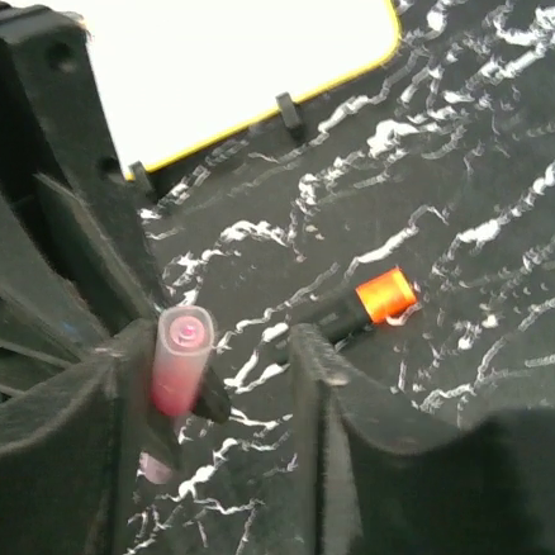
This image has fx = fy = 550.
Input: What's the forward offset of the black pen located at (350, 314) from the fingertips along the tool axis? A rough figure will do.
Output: around 13 cm
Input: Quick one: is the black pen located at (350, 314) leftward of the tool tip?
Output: no
